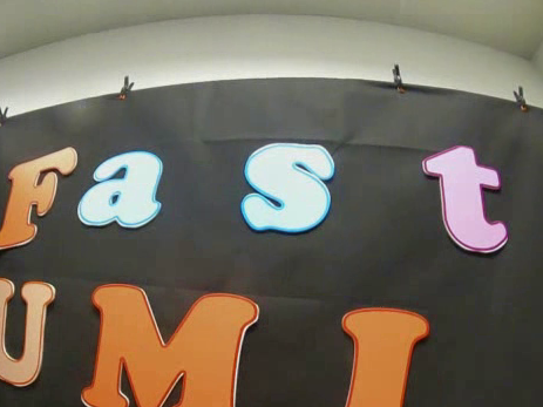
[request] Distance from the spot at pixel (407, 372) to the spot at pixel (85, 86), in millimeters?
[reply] Roughly 1447 millimeters
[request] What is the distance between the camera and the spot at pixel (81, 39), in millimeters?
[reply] Roughly 1507 millimeters
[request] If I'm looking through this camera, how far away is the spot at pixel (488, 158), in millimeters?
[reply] Roughly 765 millimeters
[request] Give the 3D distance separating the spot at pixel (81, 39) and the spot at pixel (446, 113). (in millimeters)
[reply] Roughly 1599 millimeters
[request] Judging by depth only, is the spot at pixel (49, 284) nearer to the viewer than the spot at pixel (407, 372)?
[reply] No
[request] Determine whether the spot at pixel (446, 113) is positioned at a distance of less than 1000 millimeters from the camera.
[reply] Yes
